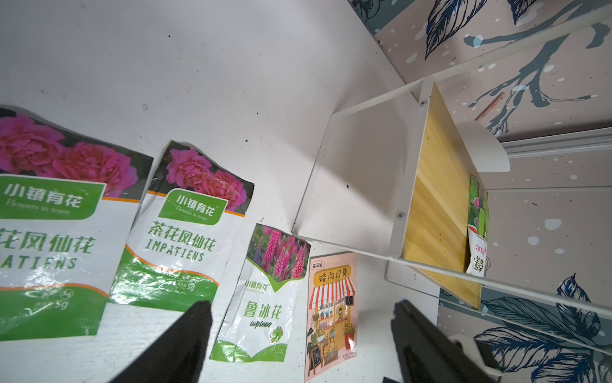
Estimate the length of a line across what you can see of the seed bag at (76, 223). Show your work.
Physical size ≈ 15.3 cm
Edge pixels: (76, 134), (76, 335)
Size in the image = 335 − 134 = 201 px
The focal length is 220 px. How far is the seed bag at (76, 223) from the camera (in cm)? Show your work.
Distance = focal length × physical size / size in the image = 220 × 15.3 / 201 = 16.7 cm
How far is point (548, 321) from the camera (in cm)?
54.6
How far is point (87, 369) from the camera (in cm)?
17.9
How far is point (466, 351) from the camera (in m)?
0.293
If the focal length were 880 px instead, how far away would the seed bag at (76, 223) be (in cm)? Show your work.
Distance = focal length × physical size / size in the image = 880 × 15.3 / 201 = 67.0 cm
